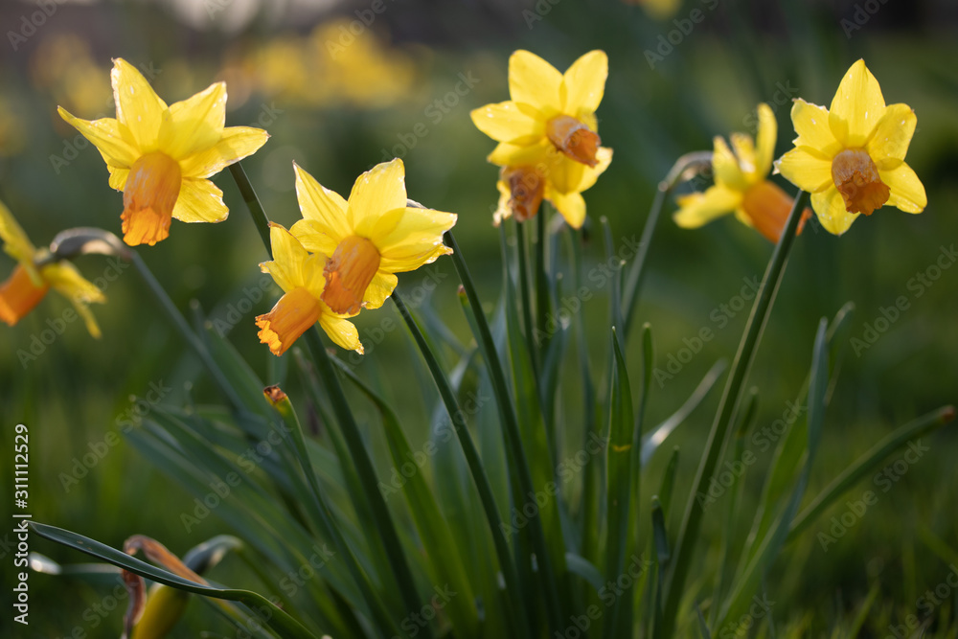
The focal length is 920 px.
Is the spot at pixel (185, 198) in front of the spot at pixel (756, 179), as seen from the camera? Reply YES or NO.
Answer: YES
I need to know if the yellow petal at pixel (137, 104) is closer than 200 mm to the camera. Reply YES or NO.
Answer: NO
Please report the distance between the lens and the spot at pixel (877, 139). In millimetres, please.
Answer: roughly 263 mm
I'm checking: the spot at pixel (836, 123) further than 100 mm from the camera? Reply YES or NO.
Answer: YES
